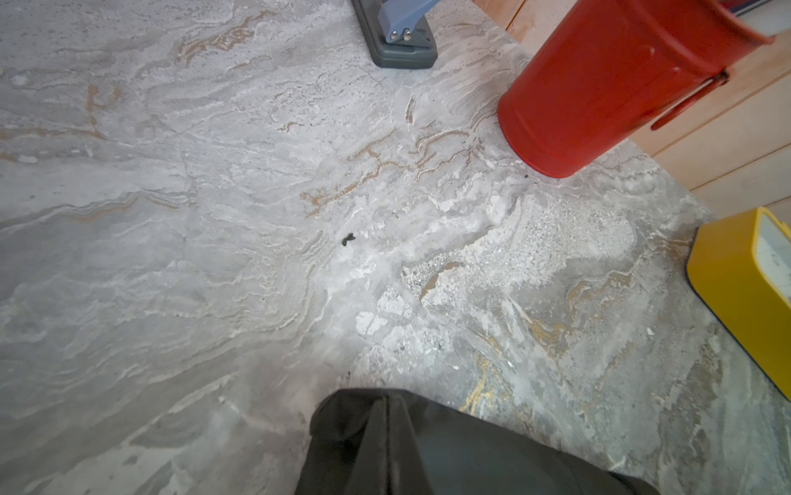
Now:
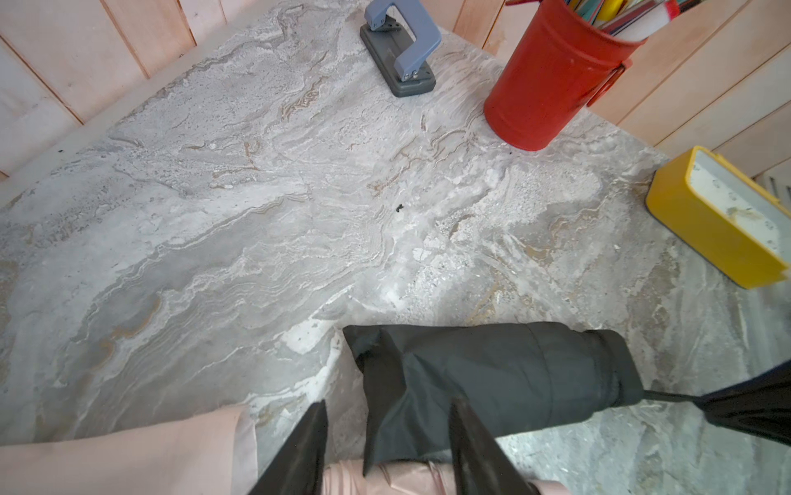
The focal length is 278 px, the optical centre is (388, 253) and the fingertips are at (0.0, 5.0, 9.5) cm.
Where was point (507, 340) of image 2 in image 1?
out of view
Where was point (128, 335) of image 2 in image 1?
out of view
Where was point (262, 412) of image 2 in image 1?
out of view
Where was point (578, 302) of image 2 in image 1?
[596, 418]
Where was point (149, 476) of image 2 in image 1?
out of view
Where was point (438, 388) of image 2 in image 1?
out of view
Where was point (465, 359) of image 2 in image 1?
out of view
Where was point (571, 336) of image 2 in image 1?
out of view
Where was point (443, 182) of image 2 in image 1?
[426, 206]
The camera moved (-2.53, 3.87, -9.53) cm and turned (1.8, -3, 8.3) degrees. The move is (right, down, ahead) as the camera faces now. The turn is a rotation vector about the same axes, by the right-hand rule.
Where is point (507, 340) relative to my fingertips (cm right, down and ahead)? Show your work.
Same point in image 1: out of view, so can't triangulate
Depth by eye: about 18.9 cm
Right of the camera: about 8.1 cm
Down from the camera: about 5.5 cm
From the fingertips = (right, down, depth) - fingertips = (8.1, 5.5, 18.9) - (0.0, 5.0, 9.5) = (8.1, 0.5, 9.4) cm
Is that point where the fingertips would close? no
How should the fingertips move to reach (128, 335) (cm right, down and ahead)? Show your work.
Same point in image 1: out of view, so can't triangulate
Depth by eye: about 17.3 cm
Right of the camera: about -16.2 cm
Down from the camera: about 4.8 cm
From the fingertips = (right, down, depth) - fingertips = (-16.2, 4.8, 17.3) - (0.0, 5.0, 9.5) = (-16.2, -0.2, 7.8) cm
Is that point where the fingertips would close? no
